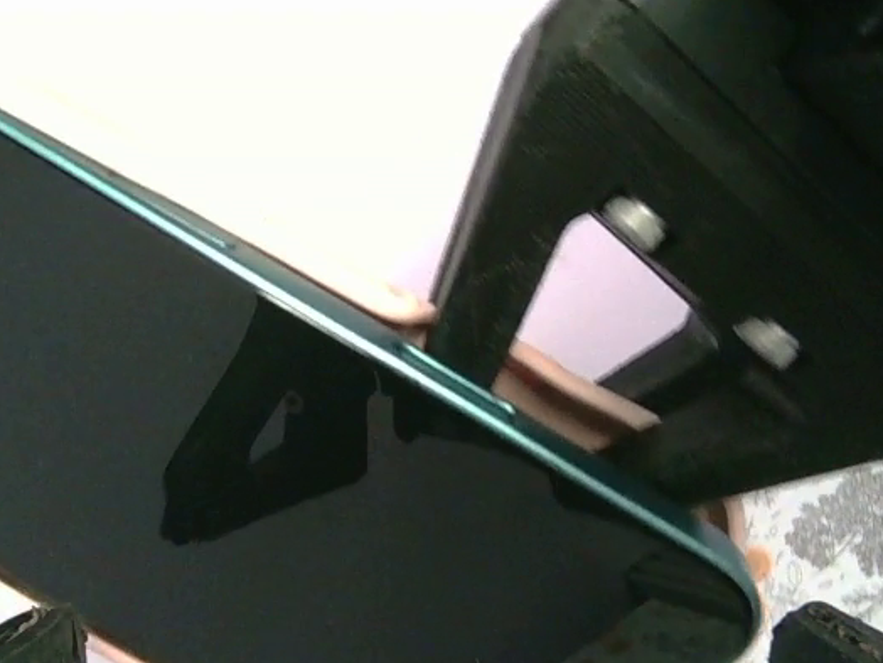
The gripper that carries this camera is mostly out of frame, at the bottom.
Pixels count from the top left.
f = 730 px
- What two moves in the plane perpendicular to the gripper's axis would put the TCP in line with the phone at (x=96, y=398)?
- 4.5 centimeters left, 2.8 centimeters up
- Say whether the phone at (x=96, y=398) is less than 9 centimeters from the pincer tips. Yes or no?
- Yes
